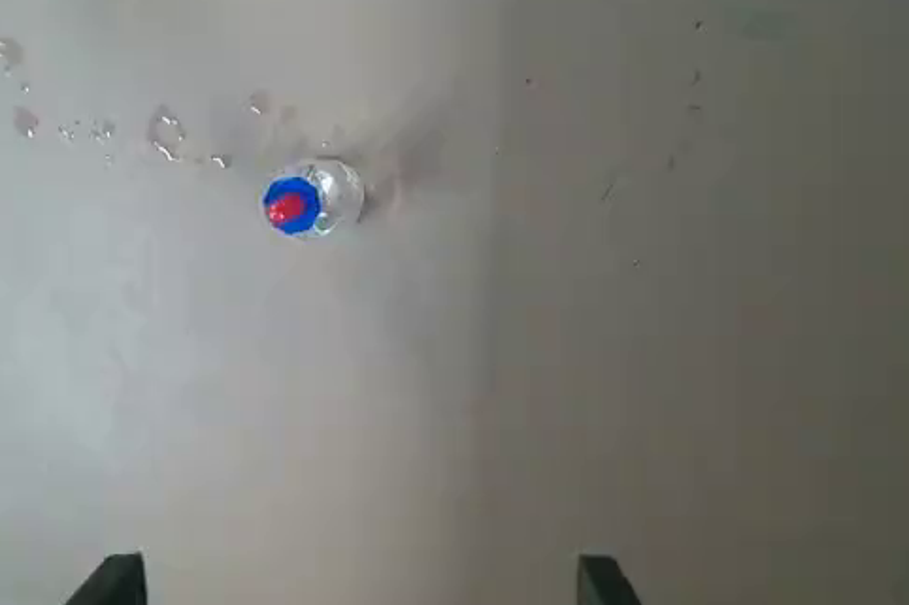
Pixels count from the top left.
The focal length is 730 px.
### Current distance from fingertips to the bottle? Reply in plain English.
Roughly 0.330 m.

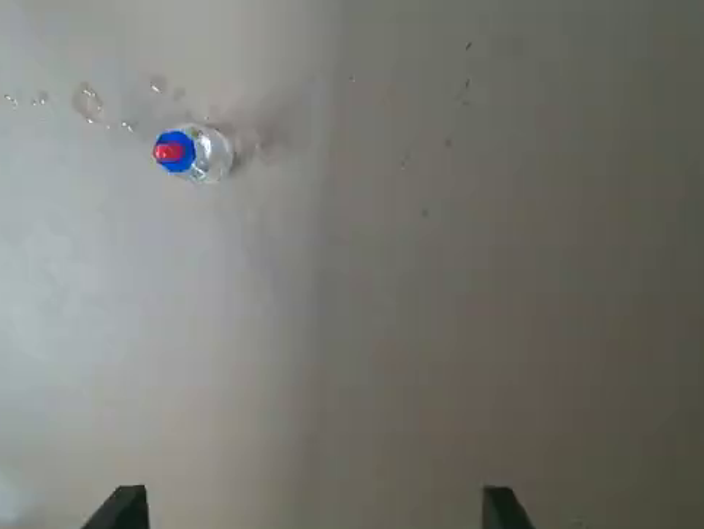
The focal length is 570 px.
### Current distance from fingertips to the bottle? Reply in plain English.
Roughly 0.410 m.

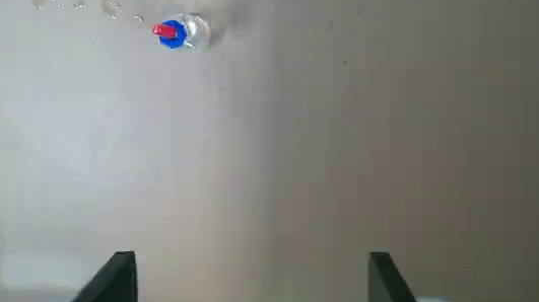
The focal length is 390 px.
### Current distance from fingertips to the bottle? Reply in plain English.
Roughly 0.417 m.

